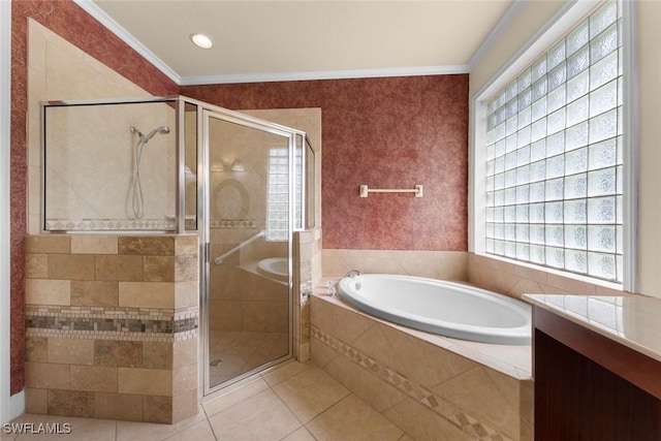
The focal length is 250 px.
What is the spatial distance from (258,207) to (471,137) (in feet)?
6.09

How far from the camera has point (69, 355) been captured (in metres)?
1.30

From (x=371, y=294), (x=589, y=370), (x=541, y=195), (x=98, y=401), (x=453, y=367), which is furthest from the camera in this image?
(x=371, y=294)

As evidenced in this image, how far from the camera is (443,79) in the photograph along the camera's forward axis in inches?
85.8

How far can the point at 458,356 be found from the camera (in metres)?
1.01

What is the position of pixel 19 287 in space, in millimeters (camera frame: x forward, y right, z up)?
(1276, -1607, -346)

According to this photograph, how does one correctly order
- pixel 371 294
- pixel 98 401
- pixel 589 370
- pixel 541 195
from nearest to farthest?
pixel 589 370, pixel 98 401, pixel 541 195, pixel 371 294

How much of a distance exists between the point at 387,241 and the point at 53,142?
2349 millimetres

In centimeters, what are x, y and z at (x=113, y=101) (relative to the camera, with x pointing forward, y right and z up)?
(138, -122, 67)

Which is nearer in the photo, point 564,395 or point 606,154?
point 564,395

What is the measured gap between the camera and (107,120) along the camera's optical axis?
146cm

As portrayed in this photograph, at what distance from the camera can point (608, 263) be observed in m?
1.15

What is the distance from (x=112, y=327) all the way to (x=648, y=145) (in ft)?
8.15

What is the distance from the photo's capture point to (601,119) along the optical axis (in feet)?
3.84

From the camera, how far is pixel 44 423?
1.24m

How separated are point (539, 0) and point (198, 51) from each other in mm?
2294

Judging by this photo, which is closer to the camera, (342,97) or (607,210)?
(607,210)

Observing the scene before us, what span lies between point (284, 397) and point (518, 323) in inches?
55.3

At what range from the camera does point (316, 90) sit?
2.30 meters

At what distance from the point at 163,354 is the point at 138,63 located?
213cm

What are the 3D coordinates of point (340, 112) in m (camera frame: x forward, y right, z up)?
(2.29, 0.09, 1.00)

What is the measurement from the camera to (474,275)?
2.06 meters

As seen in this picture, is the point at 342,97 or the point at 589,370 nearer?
the point at 589,370
